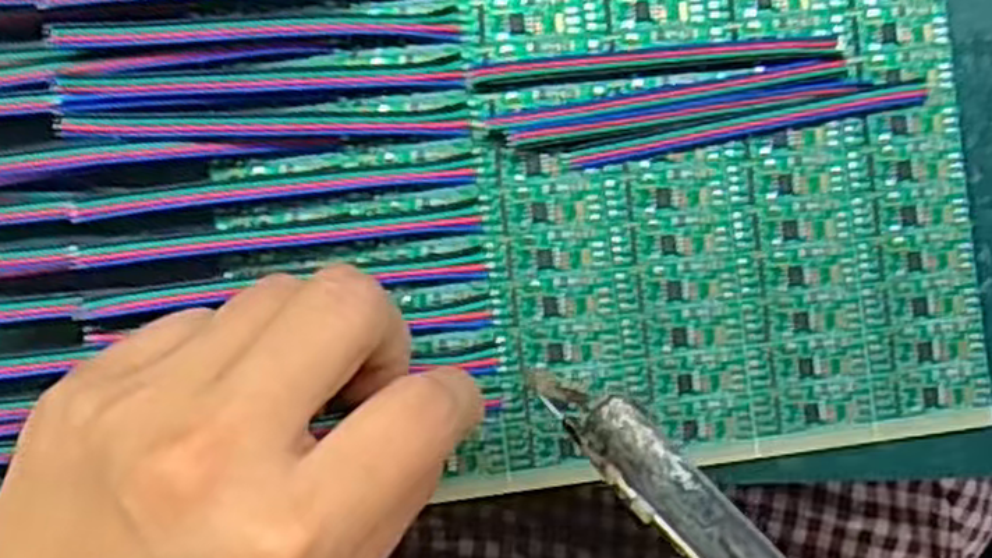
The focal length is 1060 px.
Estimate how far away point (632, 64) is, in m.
0.269
